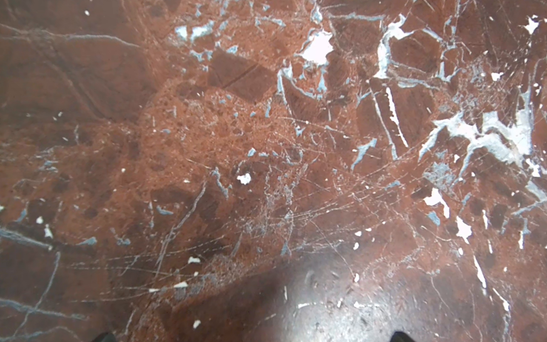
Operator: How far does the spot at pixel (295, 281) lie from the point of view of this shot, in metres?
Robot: 0.136 m
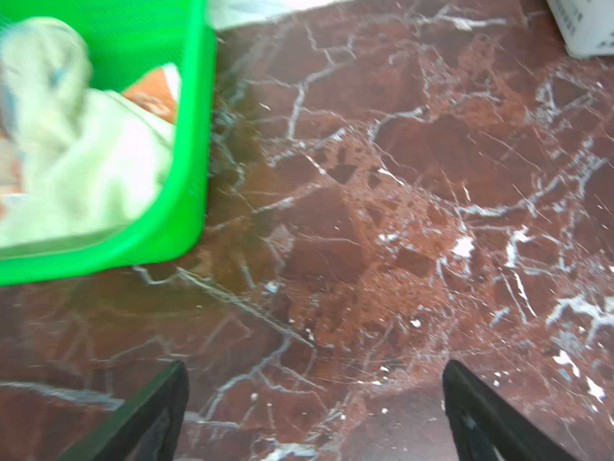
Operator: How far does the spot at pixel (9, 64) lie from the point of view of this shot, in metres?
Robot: 0.255 m
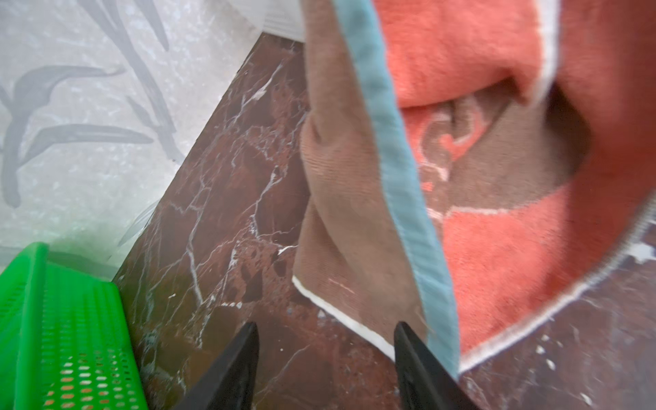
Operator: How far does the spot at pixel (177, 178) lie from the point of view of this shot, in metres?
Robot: 0.373 m
